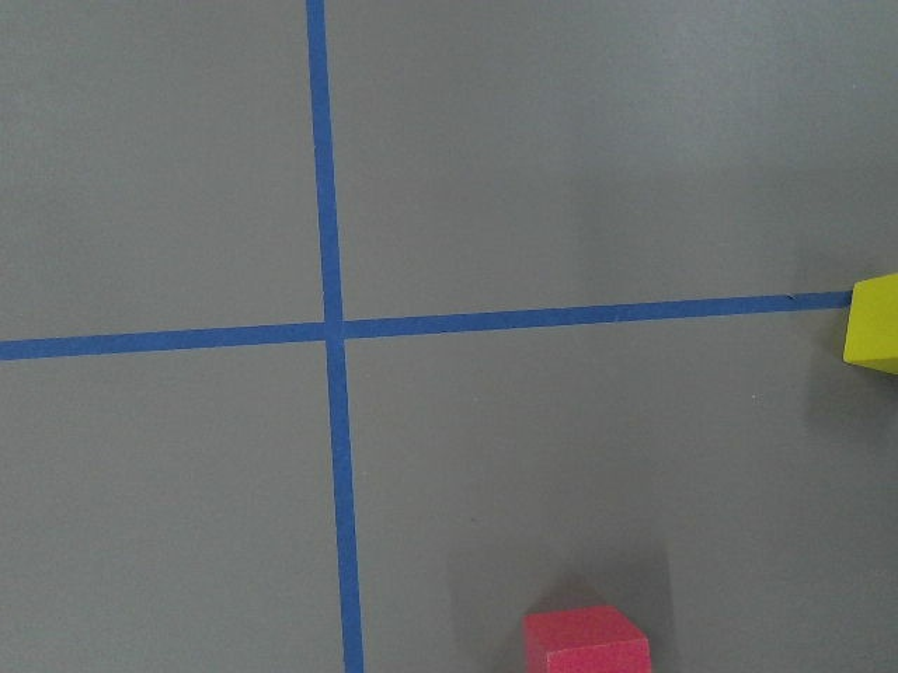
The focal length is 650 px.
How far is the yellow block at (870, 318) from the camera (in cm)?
37.2
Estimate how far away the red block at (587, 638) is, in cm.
33.3
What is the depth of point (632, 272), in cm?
37.5
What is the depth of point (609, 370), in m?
0.369
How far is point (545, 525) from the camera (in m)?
0.359
